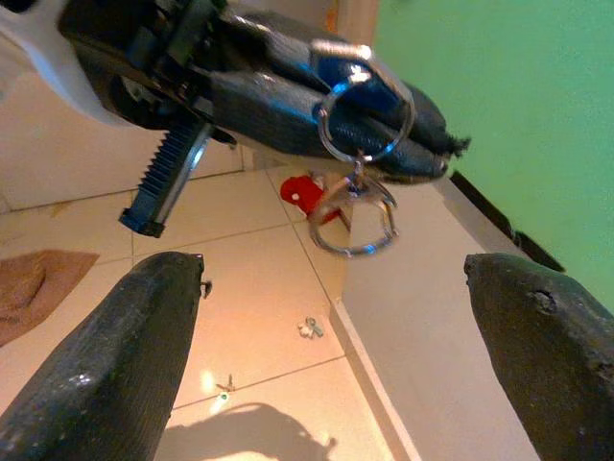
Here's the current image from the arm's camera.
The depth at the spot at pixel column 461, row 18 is 40.6 centimetres.
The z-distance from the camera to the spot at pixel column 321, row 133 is 9.1 centimetres.
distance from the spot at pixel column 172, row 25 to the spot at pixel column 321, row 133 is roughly 5.5 centimetres
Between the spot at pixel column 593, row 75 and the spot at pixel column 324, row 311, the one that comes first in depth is the spot at pixel column 593, row 75.
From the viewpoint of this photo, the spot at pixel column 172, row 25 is 10.6 centimetres away.
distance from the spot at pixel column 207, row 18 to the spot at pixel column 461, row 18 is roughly 39.1 centimetres
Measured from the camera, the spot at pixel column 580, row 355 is 6.2 centimetres away.
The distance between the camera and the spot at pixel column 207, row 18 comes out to 11.0 centimetres.
